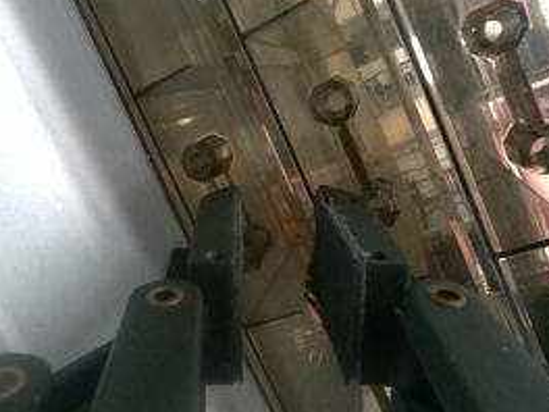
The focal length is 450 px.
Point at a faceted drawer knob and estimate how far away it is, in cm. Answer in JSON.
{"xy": [208, 155], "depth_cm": 11.3}
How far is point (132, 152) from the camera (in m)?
0.12
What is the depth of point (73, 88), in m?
0.11
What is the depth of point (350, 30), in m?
0.10
